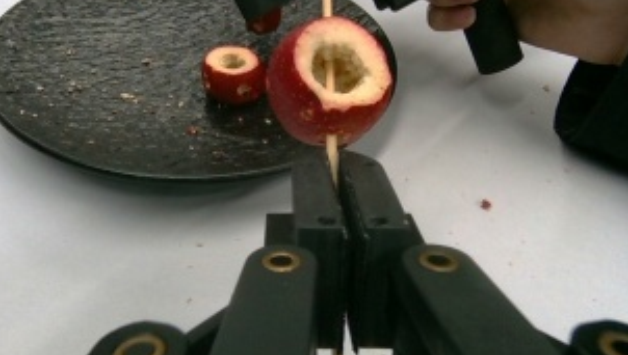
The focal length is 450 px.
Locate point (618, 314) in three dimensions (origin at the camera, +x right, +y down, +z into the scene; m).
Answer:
(0.116, 0.052, 0.180)

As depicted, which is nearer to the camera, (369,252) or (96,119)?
(369,252)

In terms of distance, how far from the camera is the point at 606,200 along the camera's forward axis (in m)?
0.223

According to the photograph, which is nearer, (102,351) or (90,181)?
(102,351)

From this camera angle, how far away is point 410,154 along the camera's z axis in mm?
229

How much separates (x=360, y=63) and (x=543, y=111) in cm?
20.8

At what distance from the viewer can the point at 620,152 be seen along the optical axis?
0.749 ft

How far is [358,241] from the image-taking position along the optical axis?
3.16 inches

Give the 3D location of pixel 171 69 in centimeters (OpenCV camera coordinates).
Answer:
(-7.6, -5.7, 23.3)

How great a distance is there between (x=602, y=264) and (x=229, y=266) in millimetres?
153

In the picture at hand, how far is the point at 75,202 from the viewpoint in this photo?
0.178 meters

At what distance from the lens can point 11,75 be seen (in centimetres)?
19.4

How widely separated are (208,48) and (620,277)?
225 mm

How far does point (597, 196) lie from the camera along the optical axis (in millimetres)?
224

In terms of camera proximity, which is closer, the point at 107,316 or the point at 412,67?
the point at 107,316

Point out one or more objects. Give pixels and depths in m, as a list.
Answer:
- cored red fruit (329, 84): 0.097 m

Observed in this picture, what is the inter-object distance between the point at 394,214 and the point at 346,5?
0.755 feet

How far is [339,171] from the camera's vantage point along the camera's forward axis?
100mm
